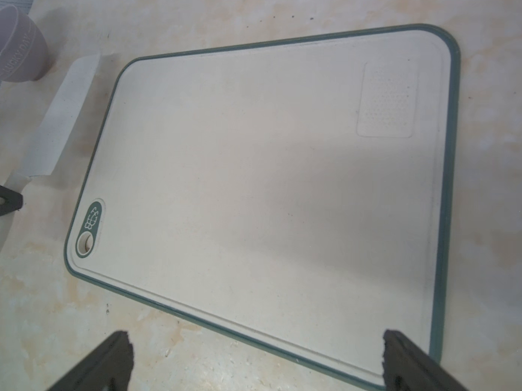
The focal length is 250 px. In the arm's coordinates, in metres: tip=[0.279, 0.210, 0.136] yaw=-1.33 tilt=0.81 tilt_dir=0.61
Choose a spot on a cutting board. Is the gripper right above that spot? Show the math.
Cutting board: pixel (265, 203)
Where the gripper would land: (315, 292)
Error right in the image ≈ -0.043 m
Error up in the image ≈ 0.072 m
Image right, in the arm's axes = (cos(yaw), sin(yaw)) = (cos(-1.33), sin(-1.33)) = (0.238, -0.971)
Image up, in the arm's axes = (-sin(yaw), cos(yaw)) = (0.971, 0.238)
Move = error right · image right + error up · image up = -0.043 · (0.238, -0.971) + 0.072 · (0.971, 0.238) = (0.060, 0.059) m
Goal = tip + move = (0.279, 0.210) + (0.060, 0.059) = (0.339, 0.269) m
Distance to move = √(0.060² + 0.059²) = 0.084 m
Lined up (within 0.02 m)? 0.084 ≥ 0.02, so no
